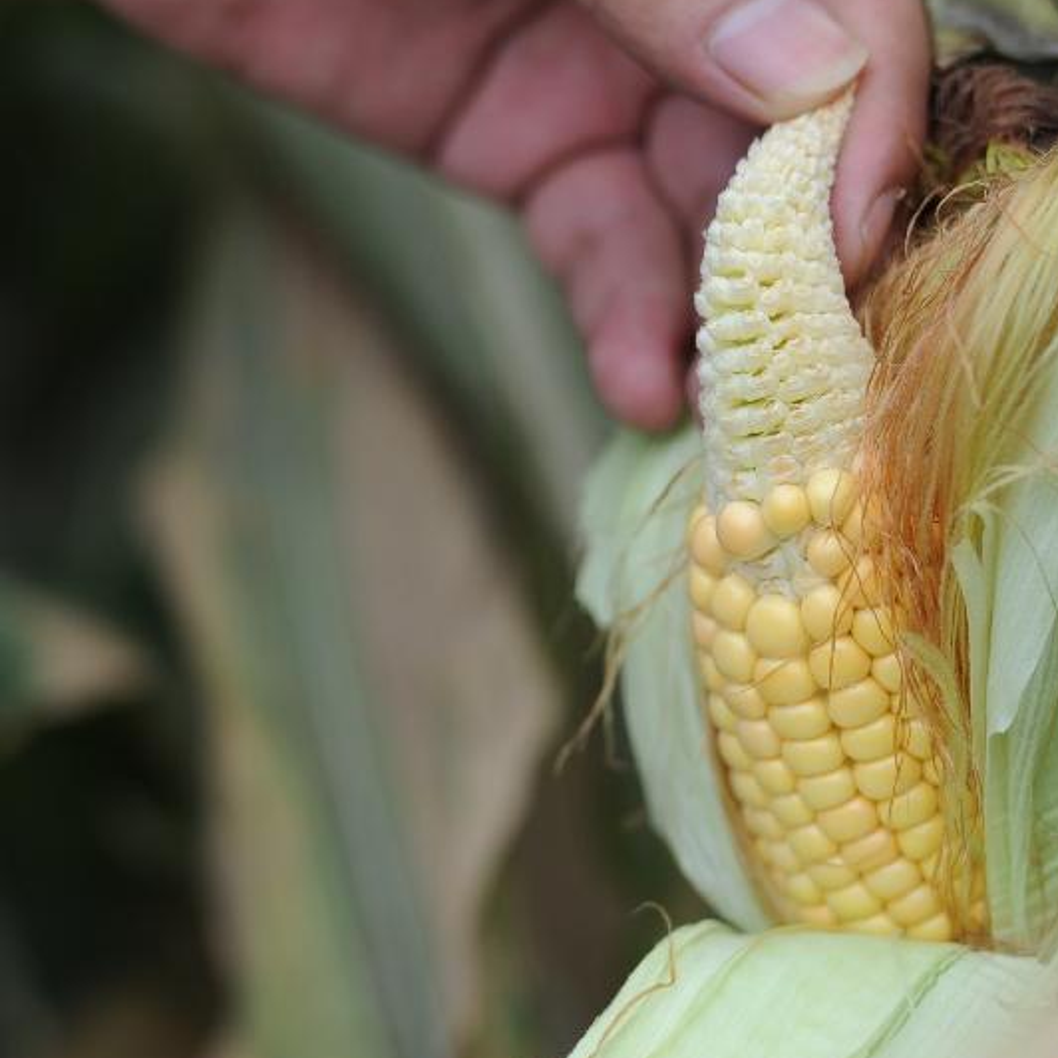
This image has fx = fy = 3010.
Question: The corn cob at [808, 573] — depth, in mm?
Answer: Approximately 370mm.

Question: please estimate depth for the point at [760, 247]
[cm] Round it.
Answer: Looks like 37cm.

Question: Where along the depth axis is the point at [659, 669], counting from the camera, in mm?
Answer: 404mm from the camera.

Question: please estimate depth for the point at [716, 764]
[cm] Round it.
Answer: It's about 40cm away.

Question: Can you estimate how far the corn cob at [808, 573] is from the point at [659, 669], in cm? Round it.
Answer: Approximately 4cm.

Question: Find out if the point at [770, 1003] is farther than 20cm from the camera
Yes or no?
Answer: yes

